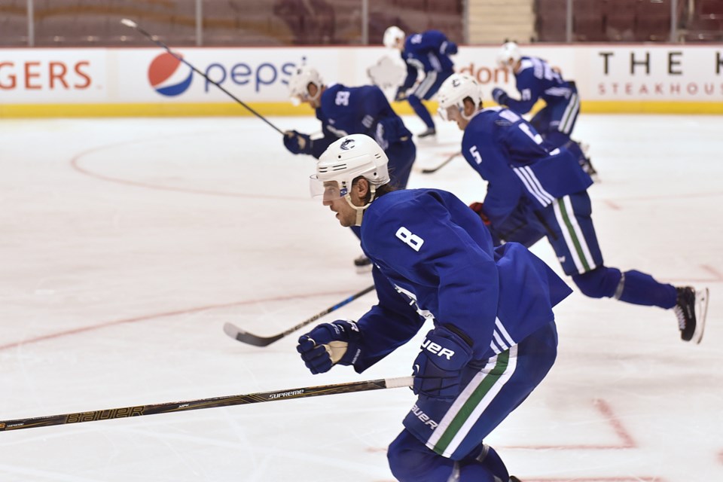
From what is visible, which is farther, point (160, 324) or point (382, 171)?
point (160, 324)

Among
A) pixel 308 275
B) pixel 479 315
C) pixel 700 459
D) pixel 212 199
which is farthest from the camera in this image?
pixel 212 199

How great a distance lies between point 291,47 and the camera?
25.2m

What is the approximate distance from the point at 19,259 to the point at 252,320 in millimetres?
2634

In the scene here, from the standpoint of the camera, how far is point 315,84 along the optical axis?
10984 mm

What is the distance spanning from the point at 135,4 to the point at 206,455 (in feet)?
67.1

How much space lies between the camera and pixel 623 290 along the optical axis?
8.02 meters

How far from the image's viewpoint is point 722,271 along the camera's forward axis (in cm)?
1069

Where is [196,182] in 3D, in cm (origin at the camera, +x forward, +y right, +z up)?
(1650, -124, 44)

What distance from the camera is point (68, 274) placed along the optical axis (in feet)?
35.3

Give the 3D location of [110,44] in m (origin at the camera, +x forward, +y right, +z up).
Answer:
(25.37, -2.89, 2.26)

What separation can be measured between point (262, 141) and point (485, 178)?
43.9 ft

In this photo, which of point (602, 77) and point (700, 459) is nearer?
point (700, 459)

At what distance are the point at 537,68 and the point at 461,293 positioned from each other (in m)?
13.2

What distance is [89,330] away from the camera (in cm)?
890

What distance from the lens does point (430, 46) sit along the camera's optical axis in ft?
73.0

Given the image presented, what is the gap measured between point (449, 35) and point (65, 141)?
6696 millimetres

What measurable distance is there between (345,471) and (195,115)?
19640 millimetres

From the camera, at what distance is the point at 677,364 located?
7879 millimetres

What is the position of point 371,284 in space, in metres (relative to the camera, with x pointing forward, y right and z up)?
(10.48, 0.05, -0.21)

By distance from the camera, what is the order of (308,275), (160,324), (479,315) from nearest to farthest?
1. (479,315)
2. (160,324)
3. (308,275)

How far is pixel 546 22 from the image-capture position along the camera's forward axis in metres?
26.0
